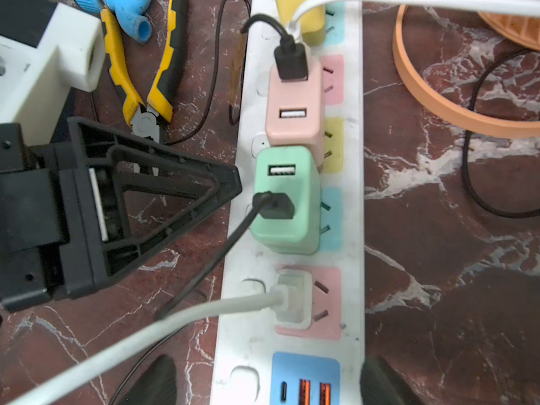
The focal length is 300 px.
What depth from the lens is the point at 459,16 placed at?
213 millimetres

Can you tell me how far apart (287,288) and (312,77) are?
10.1 cm

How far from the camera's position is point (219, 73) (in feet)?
0.805

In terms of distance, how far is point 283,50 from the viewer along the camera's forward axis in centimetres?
14.5

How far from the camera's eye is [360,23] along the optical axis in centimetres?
19.3

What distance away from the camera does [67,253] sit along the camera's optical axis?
0.112m

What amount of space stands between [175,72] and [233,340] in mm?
195

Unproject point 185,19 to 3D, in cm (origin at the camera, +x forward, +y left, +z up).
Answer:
(25.8, 7.4, 15.0)

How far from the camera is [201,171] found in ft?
0.507

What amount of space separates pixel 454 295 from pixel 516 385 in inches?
1.86

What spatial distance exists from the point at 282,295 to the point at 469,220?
0.124m

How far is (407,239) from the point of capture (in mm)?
184

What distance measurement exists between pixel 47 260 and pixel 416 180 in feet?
0.649

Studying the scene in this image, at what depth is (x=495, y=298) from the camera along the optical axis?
0.166 metres

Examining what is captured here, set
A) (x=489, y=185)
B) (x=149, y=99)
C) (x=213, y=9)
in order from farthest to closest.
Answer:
1. (x=213, y=9)
2. (x=149, y=99)
3. (x=489, y=185)

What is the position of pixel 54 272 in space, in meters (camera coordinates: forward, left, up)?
(0.113, 0.083, -0.025)

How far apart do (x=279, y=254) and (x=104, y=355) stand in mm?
100

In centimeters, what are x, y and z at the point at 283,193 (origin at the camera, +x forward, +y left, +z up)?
(13.0, -0.6, 0.4)

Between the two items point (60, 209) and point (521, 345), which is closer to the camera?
point (60, 209)

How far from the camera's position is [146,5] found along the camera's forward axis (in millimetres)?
271

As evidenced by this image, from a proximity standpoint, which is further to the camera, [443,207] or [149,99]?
[149,99]

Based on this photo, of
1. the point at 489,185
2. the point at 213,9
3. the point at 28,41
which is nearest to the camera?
the point at 28,41

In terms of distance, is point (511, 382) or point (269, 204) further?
point (511, 382)
